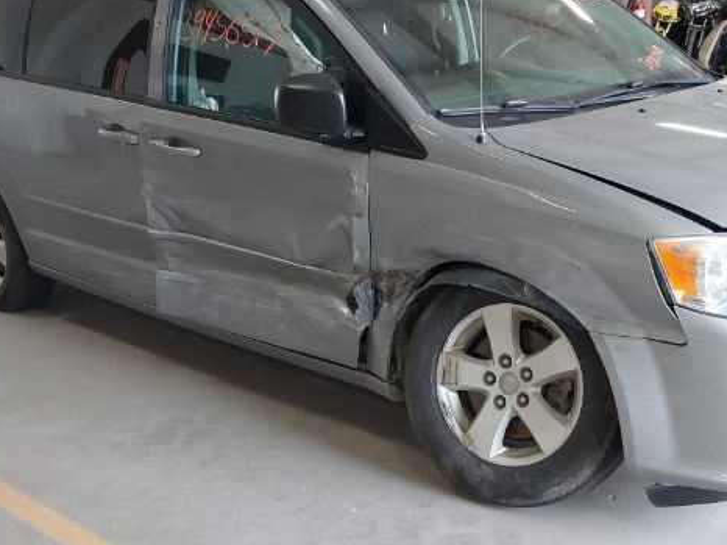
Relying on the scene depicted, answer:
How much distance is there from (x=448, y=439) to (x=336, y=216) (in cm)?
76

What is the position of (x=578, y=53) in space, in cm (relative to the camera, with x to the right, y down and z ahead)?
(76, -77, 350)

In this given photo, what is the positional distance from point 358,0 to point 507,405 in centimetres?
138

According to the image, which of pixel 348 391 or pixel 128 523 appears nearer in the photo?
pixel 128 523

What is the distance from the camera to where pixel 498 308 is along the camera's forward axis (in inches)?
110

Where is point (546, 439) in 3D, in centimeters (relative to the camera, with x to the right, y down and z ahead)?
(52, 47, 281)

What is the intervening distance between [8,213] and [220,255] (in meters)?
1.49

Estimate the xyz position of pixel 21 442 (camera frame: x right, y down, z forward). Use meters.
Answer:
(-1.18, 0.59, 3.57)

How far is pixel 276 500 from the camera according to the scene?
122 inches

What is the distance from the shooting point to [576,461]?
276 centimetres

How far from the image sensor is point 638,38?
3839 millimetres

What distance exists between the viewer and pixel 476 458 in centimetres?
296

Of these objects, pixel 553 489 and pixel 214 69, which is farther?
pixel 214 69

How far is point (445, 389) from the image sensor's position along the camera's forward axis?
297 cm

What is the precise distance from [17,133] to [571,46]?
2.34 meters

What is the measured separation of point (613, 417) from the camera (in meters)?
2.68

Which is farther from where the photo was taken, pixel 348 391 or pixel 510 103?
pixel 348 391

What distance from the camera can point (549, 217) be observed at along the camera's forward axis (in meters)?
2.59

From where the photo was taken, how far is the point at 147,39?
146 inches

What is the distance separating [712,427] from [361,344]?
1128 millimetres

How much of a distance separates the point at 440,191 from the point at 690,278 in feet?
2.47
